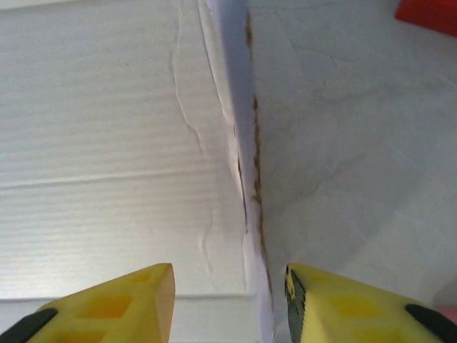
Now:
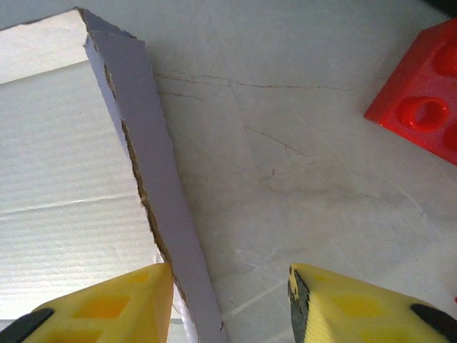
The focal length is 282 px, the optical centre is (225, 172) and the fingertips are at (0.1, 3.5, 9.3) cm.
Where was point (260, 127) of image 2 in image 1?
[306, 44]
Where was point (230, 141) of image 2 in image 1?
[282, 62]
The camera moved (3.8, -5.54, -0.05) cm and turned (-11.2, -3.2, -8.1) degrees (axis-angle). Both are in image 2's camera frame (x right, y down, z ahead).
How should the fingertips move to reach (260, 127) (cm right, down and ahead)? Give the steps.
Match in image 1: (306, 44)
Lens distortion: small
Without the rotation = (306, 44) rotated by (11.2, 3.2, 8.1) degrees = (358, -17)
Parallax in y = -17 − 127 = -144 px
Pixels from centre = -17 − 172 = -189 px
Depth = (focal length × move down − pixels from centre × move ahead) ÷ parallax = (282 × (-5.54) − (-189) × (-0.05)) ÷ (-144) = (-1562.28 − 9.45) ÷ (-144) = -1571.73 ÷ (-144) = 10.9 cm
Right of the camera = (x − centre x) × depth ÷ focal length = (260 − 225) × 10.9 ÷ 282 = 1.4 cm
Down from the camera = (y − centre y) × depth ÷ focal length = (127 − 172) × 10.9 ÷ 282 = -1.7 cm
Offset = (right, down, depth) − fingertips = (1.4, -1.7, 10.9) − (0.1, 3.5, 9.3) = (1.3, -5.2, 1.6) cm
Would the fingertips close on that exact spot? no
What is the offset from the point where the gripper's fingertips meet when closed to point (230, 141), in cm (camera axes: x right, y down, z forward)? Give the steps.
Match in image 1: (282, 62)
Lens distortion: small
Without the rotation = (282, 62) rotated by (11.2, 3.2, 8.1) degrees = (326, 2)
Parallax in y = 2 − 141 = -139 px
Pixels from centre = 2 − 172 = -170 px
Depth = (focal length × move down − pixels from centre × move ahead) ÷ parallax = (282 × (-5.54) − (-170) × (-0.05)) ÷ (-139) = (-1562.28 − 8.5) ÷ (-139) = -1570.78 ÷ (-139) = 11.3 cm
Right of the camera = (x − centre x) × depth ÷ focal length = (230 − 225) × 11.3 ÷ 282 = 0.2 cm
Down from the camera = (y − centre y) × depth ÷ focal length = (141 − 172) × 11.3 ÷ 282 = -1.2 cm
Offset = (right, down, depth) − fingertips = (0.2, -1.2, 11.3) − (0.1, 3.5, 9.3) = (0.1, -4.7, 2.0) cm
Would the fingertips close on that exact spot? no
